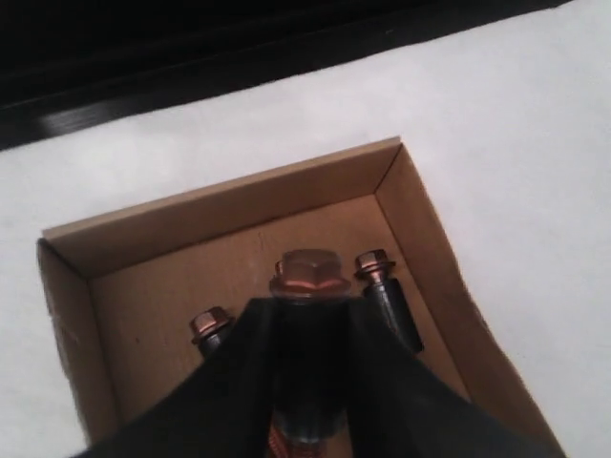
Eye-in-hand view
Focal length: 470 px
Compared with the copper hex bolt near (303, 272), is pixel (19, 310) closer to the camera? no
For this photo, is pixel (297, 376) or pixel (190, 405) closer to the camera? pixel (190, 405)
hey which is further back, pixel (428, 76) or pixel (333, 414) pixel (428, 76)
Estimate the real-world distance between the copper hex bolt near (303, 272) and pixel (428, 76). 29.8 cm
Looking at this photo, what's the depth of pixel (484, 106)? 36.3 cm
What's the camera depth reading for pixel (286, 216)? 29.4 cm
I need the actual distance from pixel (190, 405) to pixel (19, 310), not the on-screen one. 22.0 cm
